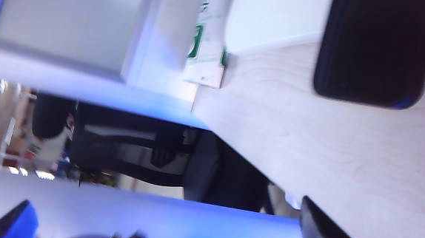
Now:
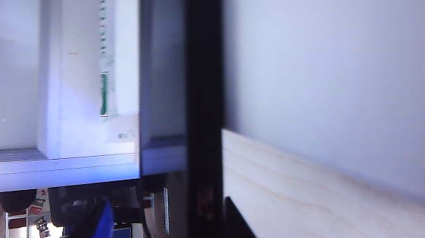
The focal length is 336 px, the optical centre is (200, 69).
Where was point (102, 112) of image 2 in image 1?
[191, 56]
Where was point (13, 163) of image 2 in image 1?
[100, 79]
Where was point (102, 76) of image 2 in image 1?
[198, 27]
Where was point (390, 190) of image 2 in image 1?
out of view
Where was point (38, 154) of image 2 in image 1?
[117, 78]
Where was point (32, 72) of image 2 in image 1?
[133, 10]
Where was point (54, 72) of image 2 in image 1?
[151, 15]
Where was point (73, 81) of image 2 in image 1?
[163, 28]
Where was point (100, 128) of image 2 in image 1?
[172, 73]
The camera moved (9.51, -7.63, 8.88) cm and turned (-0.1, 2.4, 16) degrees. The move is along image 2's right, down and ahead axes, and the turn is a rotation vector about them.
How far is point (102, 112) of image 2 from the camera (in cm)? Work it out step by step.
Same point in image 1: (191, 56)
Lens distortion: small
Corrected for the turn = (191, 56) rotated by (0.1, -2.4, -16) degrees = (174, 60)
Disparity in x = 174 - 102 = 72 px
Pixels from centre = 174 - 200 = -26 px
Depth = (focal length * move right - pixels from centre * move ahead) / disparity = (336 * 9.51 - (-26) * 8.88) / 72 = (3195.36 - (-230.88)) / 72 = 3426.24 / 72 = 47.6 cm
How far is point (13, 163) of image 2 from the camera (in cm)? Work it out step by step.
Same point in image 1: (100, 79)
Lens distortion: small
Corrected for the turn = (100, 79) rotated by (0.1, -2.4, -16) degrees = (91, 108)
Disparity in x = 91 - 13 = 78 px
Pixels from centre = 91 - 200 = -109 px
Depth = (focal length * move right - pixels from centre * move ahead) / disparity = (336 * 9.51 - (-109) * 8.88) / 78 = (3195.36 - (-967.92)) / 78 = 4163.28 / 78 = 53.4 cm
